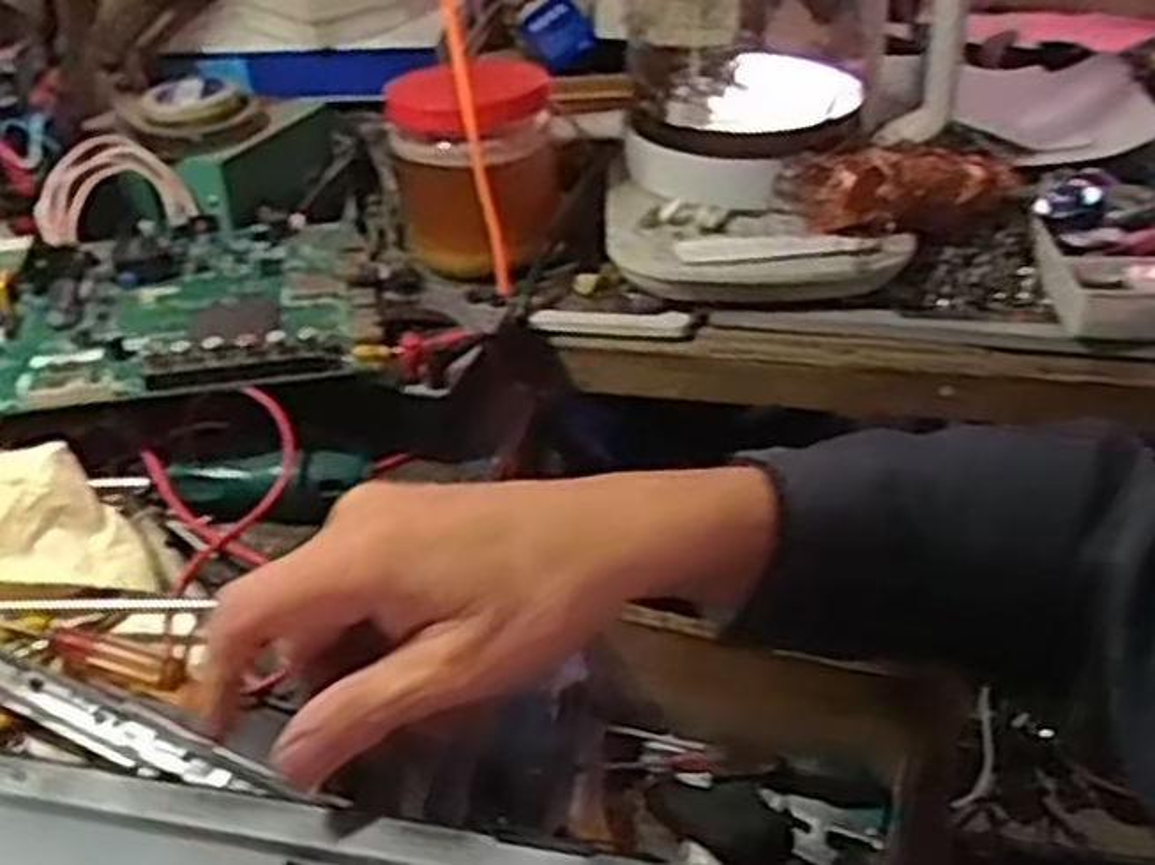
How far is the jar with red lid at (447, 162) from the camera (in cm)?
71.1
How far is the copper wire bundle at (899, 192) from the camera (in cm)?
68.0
